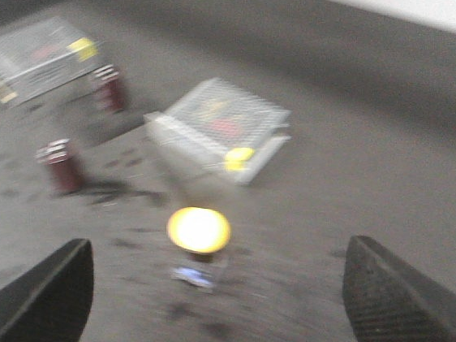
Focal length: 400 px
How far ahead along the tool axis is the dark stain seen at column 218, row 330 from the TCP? 0.162 meters
